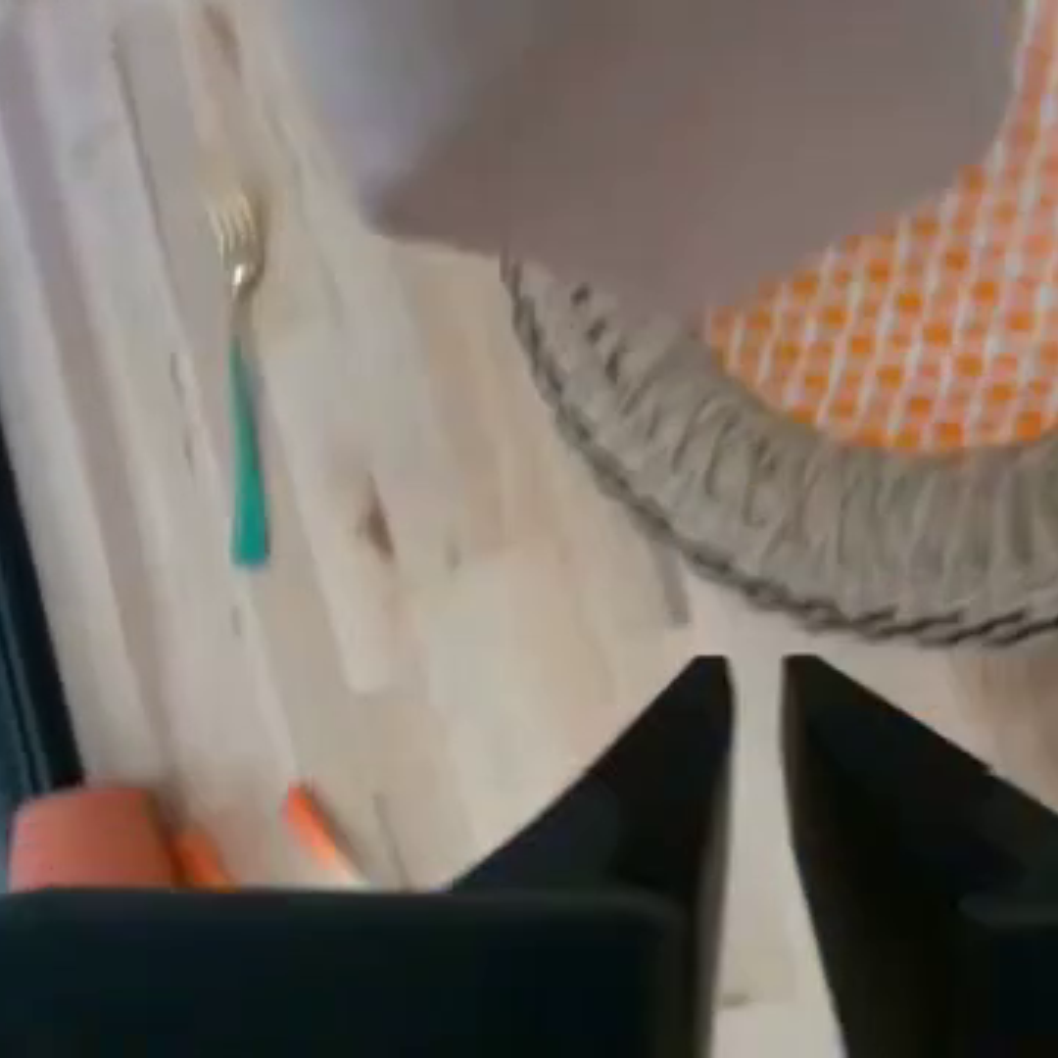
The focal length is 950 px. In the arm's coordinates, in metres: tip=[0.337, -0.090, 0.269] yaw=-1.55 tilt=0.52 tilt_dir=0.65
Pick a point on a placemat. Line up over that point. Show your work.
Placemat: at (1015, 559)
Going straight down, the gripper lands at: (925, 630)
Error right in the picture ≈ 0.033 m
Error up in the picture ≈ 0.026 m
Picture right, in the arm's axes = (cos(yaw), sin(yaw)) = (cos(-1.55), sin(-1.55)) = (0.021, -1.000)
Picture up, in the arm's axes = (-sin(yaw), cos(yaw)) = (1.000, 0.021)
Move = error right * picture right + error up * picture up = 0.033 * (0.021, -1.000) + 0.026 * (1.000, 0.021) = (0.027, -0.032) m
Goal = tip + move = (0.337, -0.090) + (0.027, -0.032) = (0.364, -0.122) m
Length of the move = sqrt(0.027^2 + (-0.032)^2) = 0.042 m
Lined up already (within 0.02 m)? 0.042 >= 0.02, so no
